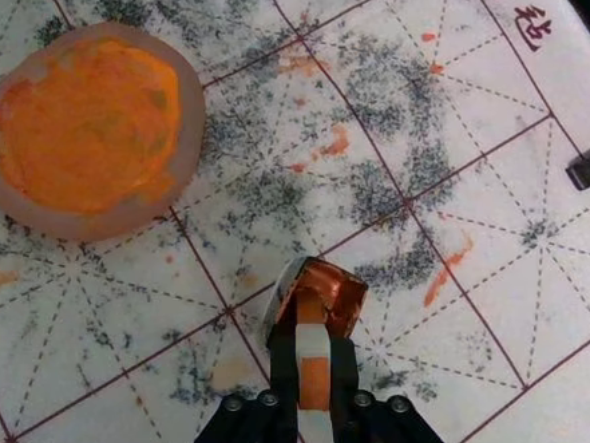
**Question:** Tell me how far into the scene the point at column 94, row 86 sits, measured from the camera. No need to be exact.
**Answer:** 9in

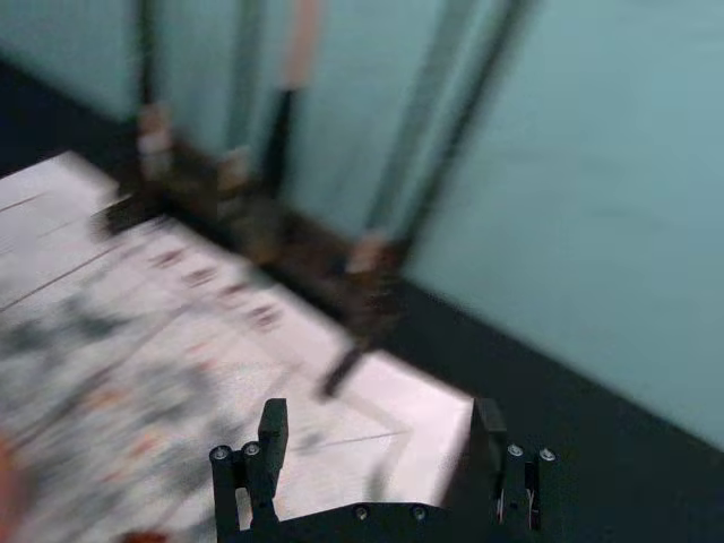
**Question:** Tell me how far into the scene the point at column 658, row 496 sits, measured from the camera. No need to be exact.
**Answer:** 14in

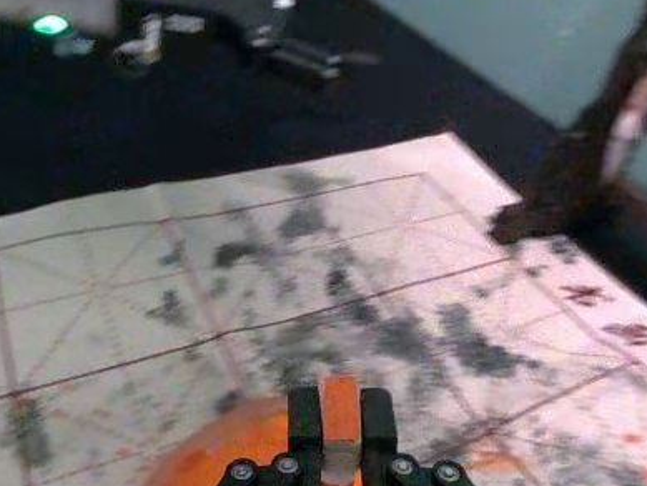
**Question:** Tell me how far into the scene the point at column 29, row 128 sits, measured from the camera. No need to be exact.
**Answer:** 18in

